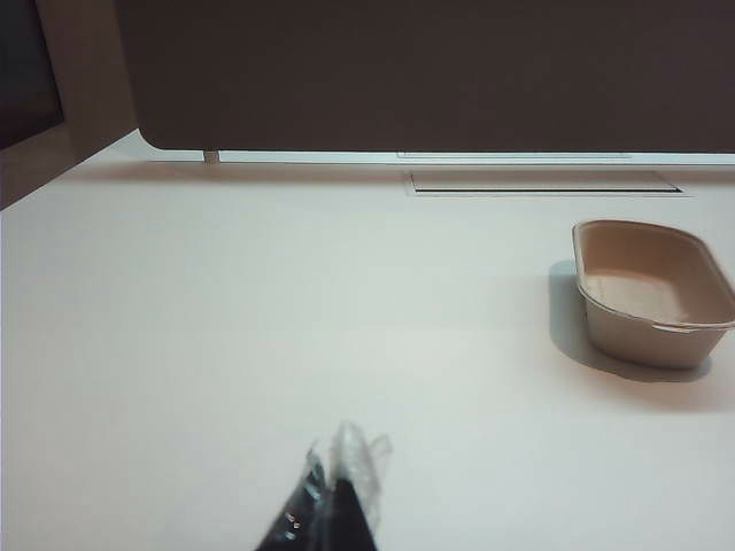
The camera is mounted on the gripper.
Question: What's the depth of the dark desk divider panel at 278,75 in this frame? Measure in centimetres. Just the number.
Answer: 75.8

